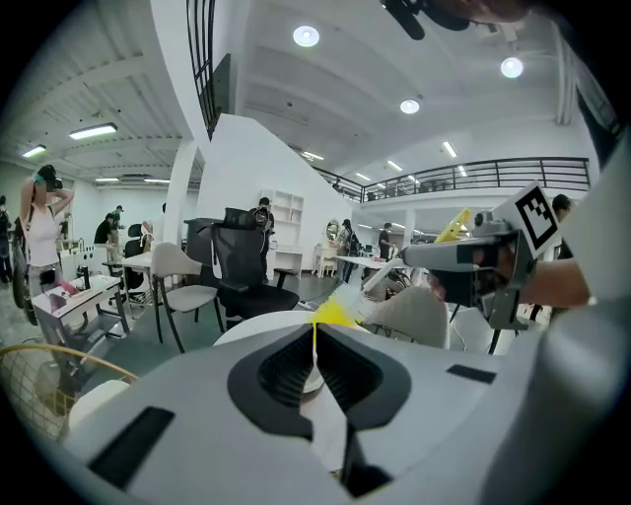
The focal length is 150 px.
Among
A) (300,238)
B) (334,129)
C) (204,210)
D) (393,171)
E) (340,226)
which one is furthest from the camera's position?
(393,171)

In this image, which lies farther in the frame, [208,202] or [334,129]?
[334,129]

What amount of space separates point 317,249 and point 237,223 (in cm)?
269.8

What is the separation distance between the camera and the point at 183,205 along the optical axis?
185.7 cm

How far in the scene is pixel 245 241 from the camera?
127.3 cm

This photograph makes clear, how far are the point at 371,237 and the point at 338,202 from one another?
15.218ft

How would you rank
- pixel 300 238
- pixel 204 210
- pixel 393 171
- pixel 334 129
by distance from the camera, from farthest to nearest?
pixel 393 171
pixel 334 129
pixel 300 238
pixel 204 210

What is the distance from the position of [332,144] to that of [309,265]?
6351mm

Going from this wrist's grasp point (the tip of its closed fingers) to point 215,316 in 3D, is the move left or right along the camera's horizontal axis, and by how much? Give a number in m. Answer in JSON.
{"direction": "left", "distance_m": 1.122}

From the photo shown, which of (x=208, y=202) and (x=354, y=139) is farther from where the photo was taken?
(x=354, y=139)

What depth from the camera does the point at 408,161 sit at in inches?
240.86

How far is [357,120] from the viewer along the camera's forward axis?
4.682 m

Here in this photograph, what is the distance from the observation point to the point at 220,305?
1644mm

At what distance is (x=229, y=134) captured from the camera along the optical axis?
2.511 m

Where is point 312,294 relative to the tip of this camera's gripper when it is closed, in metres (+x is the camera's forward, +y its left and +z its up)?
(2.512, 0.071, -0.728)

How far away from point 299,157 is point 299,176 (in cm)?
51.4

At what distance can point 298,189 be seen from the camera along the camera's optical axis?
11.219 feet

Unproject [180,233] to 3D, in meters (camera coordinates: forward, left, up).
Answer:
(1.867, 2.120, 0.283)

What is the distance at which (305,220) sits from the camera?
3596 millimetres

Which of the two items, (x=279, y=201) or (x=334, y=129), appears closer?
(x=279, y=201)

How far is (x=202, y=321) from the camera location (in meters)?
1.244

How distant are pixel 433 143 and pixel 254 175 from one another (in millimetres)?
6989

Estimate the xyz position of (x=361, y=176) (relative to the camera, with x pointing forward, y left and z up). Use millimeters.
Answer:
(8450, -2840, 4672)

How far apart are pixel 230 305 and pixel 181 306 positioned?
32.8cm

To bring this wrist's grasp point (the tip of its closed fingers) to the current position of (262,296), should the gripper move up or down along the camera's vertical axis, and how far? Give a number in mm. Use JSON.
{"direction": "down", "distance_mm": 308}

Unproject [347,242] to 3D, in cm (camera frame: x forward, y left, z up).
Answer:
(368.4, -80.5, 22.9)

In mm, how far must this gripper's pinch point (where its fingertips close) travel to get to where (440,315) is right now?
718
